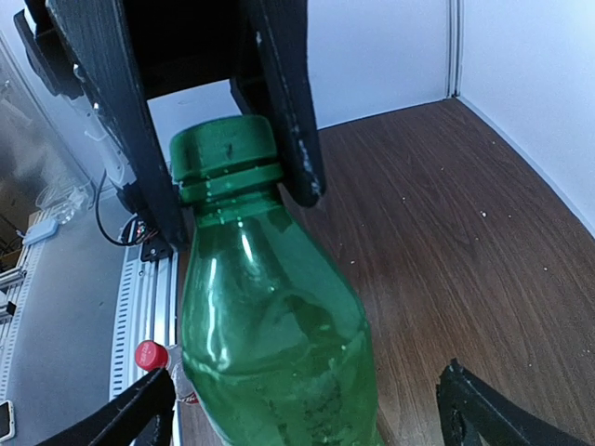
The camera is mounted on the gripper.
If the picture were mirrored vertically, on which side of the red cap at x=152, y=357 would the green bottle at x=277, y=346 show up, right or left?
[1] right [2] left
[1]
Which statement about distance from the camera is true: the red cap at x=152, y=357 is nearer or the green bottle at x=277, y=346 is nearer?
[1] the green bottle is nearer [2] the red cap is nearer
[1]
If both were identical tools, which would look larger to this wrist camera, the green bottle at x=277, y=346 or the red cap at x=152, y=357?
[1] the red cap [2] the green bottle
[2]
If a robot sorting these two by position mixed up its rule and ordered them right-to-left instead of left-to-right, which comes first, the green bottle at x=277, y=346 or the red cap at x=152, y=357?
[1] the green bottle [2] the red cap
[1]
